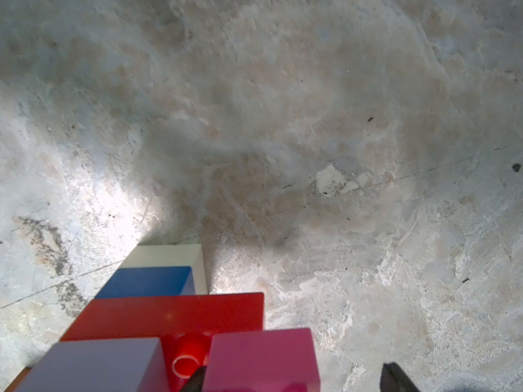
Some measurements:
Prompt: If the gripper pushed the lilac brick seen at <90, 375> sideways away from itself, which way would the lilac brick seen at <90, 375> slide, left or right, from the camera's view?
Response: Left.

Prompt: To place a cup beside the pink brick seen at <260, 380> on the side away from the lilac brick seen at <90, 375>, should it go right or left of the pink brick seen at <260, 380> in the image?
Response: Right.

